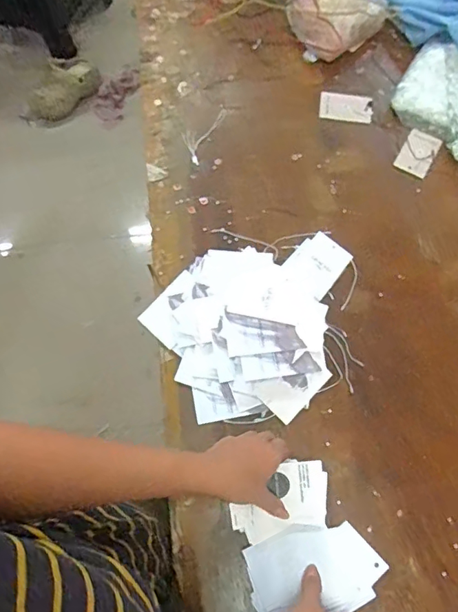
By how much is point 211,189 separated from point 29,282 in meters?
1.032

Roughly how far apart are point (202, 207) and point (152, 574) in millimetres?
490

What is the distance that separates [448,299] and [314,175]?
27.0cm

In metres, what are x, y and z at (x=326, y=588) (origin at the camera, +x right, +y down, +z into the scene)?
(0.108, 0.314, 0.506)

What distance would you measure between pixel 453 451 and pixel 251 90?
0.618 metres

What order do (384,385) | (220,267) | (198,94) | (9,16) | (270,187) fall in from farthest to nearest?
(9,16)
(198,94)
(270,187)
(220,267)
(384,385)

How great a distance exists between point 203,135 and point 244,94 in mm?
102

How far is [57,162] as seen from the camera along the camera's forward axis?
5.681ft

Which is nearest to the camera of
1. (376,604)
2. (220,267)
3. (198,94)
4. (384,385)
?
(376,604)

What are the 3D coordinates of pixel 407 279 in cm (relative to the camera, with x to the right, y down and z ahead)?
(24.8, -3.6, 66.9)

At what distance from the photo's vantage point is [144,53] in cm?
83.9

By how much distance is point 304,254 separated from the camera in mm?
679

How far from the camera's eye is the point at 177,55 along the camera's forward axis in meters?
0.829

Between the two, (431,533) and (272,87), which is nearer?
(431,533)

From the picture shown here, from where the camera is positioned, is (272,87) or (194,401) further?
(272,87)

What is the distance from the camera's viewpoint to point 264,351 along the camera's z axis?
606 mm

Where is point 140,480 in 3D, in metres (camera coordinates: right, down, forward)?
(-0.079, 0.156, 0.428)

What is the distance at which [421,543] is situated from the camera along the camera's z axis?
20.93 inches

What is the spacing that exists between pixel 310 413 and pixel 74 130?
143.6 cm

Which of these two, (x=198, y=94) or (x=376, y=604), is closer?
(x=376, y=604)

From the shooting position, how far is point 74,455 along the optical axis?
0.400 meters

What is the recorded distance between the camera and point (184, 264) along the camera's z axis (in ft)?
2.249

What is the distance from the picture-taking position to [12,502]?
37.2 cm
